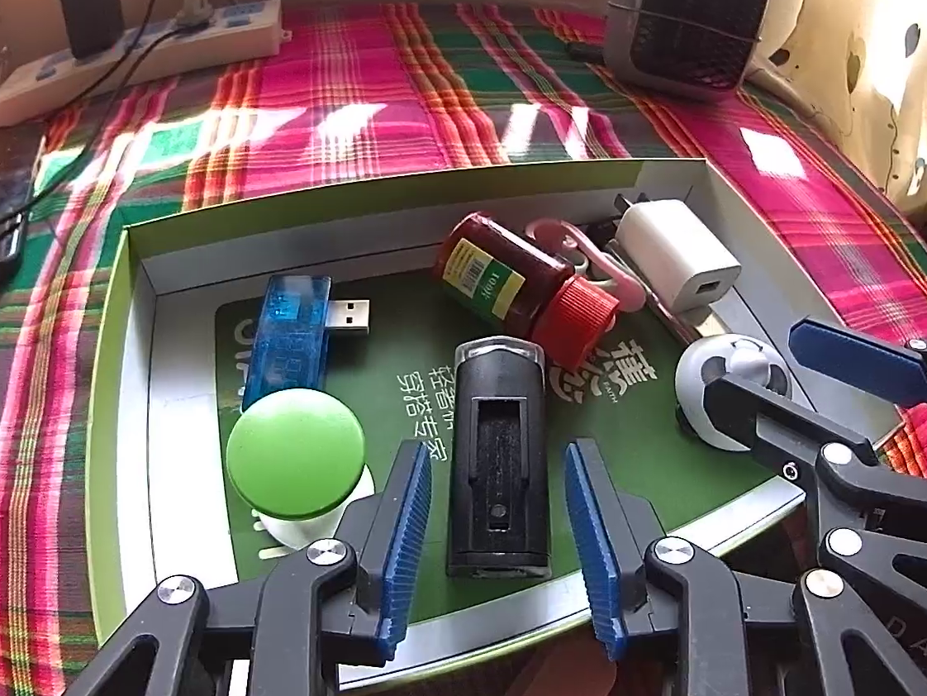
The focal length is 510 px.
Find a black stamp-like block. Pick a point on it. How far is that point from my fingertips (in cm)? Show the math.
Where the fingertips would meet: pixel (492, 455), depth: about 13.1 cm
Black stamp-like block: pixel (500, 489), depth: about 12.1 cm
Ahead = object depth - fingertip depth = 12.1 - 13.1 = -1.0 cm
Right of the fingertips: about 0.2 cm
Down from the fingertips: about 0.6 cm
Total distance = sqrt(ahead^2 + right^2 + down^2) = sqrt((-1.0)^2 + 0.2^2 + 0.6^2) = 1.2 cm
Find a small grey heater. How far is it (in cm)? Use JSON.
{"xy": [686, 2], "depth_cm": 28.5}
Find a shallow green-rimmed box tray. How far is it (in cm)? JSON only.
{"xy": [116, 340], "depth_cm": 12.1}
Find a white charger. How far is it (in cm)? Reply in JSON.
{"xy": [677, 250], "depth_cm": 17.2}
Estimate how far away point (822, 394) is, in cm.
17.3
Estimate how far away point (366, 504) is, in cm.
9.5
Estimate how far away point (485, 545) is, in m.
0.112
